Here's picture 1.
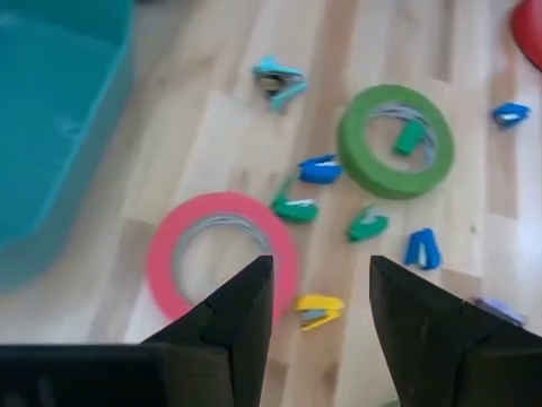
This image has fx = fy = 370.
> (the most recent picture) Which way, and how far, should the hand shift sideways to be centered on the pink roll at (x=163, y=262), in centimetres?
left 10.8
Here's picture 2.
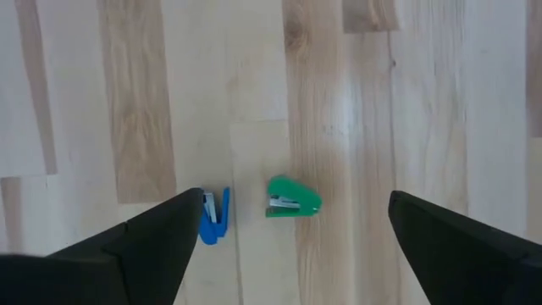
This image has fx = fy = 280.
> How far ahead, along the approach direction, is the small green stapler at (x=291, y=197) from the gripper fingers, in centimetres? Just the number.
7.3
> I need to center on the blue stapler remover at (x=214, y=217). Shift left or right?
left
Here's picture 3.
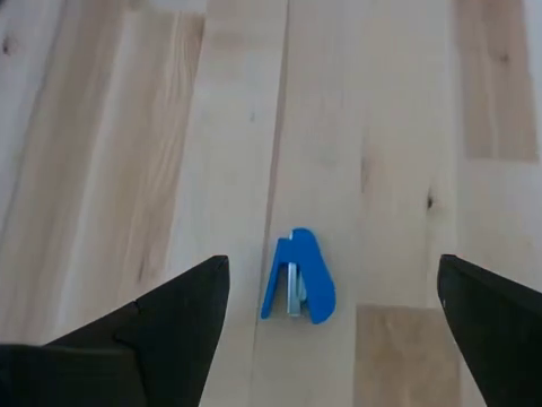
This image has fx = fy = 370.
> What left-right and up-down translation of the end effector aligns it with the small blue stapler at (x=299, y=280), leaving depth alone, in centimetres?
left 1.1, down 2.5
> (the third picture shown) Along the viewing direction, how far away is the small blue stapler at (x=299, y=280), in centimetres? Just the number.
15.1
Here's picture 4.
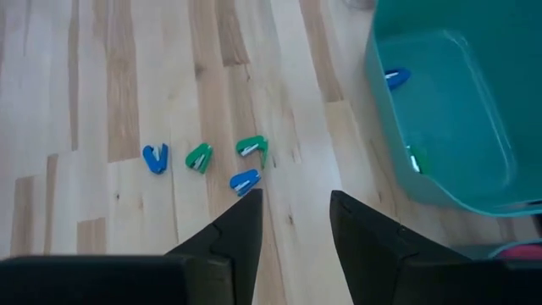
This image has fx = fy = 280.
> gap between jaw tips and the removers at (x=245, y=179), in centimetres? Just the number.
24.3
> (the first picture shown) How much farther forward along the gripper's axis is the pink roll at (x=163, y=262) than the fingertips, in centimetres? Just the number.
15.1
